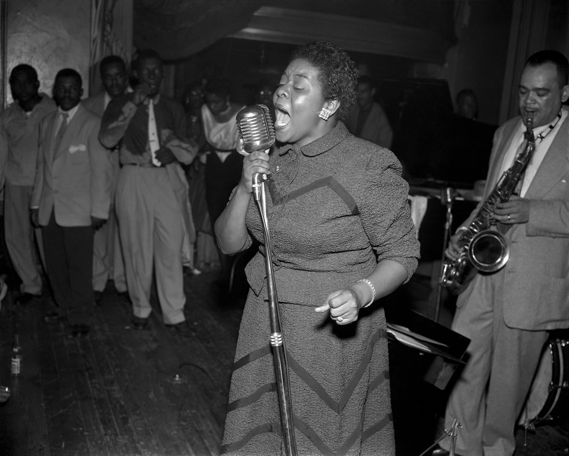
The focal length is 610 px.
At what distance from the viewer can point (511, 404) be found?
3076 mm

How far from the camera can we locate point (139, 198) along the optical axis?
475 centimetres

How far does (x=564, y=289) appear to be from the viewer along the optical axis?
2.98 m

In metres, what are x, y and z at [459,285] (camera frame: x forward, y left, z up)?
(3.33, -0.96, -0.31)

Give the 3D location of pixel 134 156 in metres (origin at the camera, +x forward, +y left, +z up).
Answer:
(4.78, 1.17, 0.56)

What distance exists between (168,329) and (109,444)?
1.75 metres

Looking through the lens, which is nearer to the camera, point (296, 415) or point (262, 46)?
point (296, 415)

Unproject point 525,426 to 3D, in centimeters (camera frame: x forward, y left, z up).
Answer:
(340, -134, -110)

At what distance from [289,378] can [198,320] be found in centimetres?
338

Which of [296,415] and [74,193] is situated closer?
[296,415]

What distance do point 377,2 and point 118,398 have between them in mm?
7445

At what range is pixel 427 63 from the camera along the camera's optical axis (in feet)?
32.1

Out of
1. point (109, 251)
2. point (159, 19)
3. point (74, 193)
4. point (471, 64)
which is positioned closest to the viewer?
point (74, 193)

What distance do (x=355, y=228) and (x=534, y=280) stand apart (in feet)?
4.67

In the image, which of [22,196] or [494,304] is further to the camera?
[22,196]

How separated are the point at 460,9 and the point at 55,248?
280 inches

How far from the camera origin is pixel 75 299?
4.79m

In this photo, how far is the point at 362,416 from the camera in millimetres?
2084

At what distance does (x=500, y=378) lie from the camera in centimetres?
308

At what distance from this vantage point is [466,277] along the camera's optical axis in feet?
10.7

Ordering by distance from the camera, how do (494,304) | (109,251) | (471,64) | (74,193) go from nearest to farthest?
(494,304)
(74,193)
(109,251)
(471,64)

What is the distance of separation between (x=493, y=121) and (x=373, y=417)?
719cm

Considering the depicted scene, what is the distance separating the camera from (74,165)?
15.5 ft
